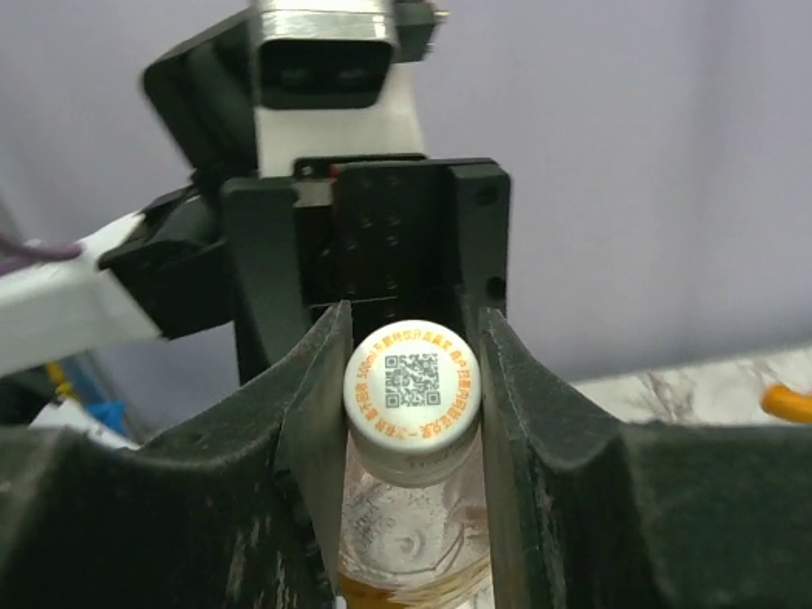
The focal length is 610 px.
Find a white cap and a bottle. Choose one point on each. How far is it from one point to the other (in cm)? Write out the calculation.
White cap: pixel (412, 376), depth ≈ 12.3 cm
Bottle: pixel (415, 524), depth ≈ 14.1 cm
Gap across the image ≈ 3.9 cm
Depth gap = 14.1 - 12.3 = 1.8 cm
Total distance = √(gap across the image² + depth gap²) = √(3.9² + 1.8²) = 4.3 cm
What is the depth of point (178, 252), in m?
0.289
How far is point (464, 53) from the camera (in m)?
0.577
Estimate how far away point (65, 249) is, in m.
0.325
